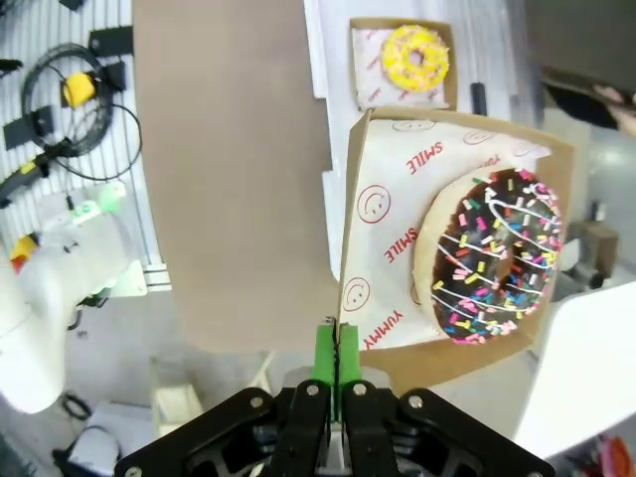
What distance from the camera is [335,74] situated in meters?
0.442

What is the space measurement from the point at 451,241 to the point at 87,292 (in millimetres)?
572

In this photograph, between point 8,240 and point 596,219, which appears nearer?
point 8,240

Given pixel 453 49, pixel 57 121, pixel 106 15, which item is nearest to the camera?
pixel 453 49

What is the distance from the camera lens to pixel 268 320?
57.5 centimetres

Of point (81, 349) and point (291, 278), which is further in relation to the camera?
point (81, 349)

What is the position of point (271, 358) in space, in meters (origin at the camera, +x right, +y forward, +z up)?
(-0.224, 1.649, -0.525)

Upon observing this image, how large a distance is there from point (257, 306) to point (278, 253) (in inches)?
3.80

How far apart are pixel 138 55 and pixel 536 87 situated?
589 mm

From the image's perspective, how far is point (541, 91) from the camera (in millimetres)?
444

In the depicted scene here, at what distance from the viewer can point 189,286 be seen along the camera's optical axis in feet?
1.789

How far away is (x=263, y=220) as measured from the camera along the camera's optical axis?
1.700 feet

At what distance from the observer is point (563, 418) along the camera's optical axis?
0.778 meters

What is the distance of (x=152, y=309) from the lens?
5.029 feet

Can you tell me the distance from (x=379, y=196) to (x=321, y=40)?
35.7 cm

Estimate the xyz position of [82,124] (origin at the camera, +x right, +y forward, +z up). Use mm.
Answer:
(-455, 563, 236)

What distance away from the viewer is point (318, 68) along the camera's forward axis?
1.397 ft
